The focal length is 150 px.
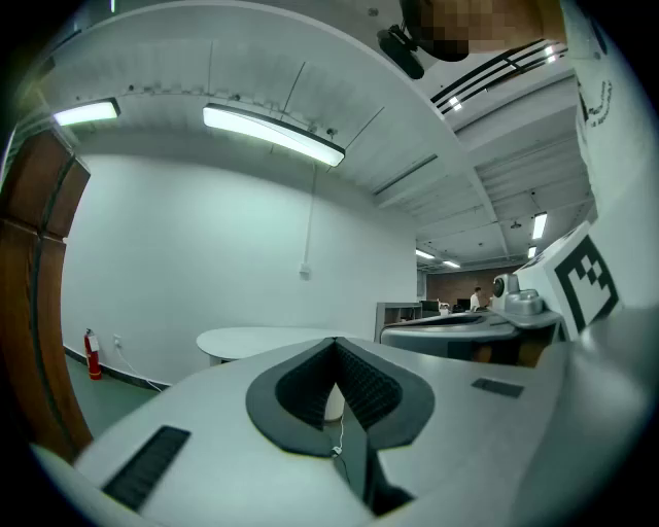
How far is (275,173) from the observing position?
1487 millimetres

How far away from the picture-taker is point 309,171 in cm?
168.5

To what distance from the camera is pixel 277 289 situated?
137.6cm

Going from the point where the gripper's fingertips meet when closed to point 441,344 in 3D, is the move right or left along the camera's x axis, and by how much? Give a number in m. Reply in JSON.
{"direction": "right", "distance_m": 0.067}

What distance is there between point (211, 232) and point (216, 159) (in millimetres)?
806

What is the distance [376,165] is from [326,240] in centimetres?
106.3

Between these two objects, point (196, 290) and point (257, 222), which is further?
point (257, 222)

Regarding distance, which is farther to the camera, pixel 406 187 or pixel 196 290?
pixel 406 187

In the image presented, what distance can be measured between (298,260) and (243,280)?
0.536 m

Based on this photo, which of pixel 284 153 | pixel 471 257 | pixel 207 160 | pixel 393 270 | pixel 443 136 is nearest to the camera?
pixel 443 136

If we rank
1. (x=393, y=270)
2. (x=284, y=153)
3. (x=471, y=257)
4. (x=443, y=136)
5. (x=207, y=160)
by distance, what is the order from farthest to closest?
(x=471, y=257)
(x=393, y=270)
(x=284, y=153)
(x=207, y=160)
(x=443, y=136)

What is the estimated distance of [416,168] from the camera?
4.918ft

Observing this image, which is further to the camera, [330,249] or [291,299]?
[330,249]

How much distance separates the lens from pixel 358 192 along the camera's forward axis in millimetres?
2000

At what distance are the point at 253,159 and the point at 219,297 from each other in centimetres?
144.1

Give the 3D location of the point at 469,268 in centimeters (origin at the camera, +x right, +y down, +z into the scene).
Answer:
(504.6, 18.1, 453.2)

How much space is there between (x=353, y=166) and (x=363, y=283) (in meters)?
1.421

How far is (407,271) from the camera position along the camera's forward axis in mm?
2278

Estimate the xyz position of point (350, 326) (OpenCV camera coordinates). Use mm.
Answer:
(237, 724, 1683)

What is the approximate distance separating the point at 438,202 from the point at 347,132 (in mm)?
1756

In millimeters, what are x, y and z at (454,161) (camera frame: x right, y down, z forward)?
(1107, -908, 1009)

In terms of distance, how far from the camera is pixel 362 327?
1.761 metres

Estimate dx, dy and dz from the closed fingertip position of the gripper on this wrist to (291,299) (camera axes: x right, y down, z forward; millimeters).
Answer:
(-365, 286, 1317)

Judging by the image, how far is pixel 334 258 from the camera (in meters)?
1.691

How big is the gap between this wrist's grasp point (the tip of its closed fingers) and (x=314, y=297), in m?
1.460

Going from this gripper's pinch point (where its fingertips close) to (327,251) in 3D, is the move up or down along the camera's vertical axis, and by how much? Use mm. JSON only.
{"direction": "up", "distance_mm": 178}

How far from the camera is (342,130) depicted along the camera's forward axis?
47.49 inches
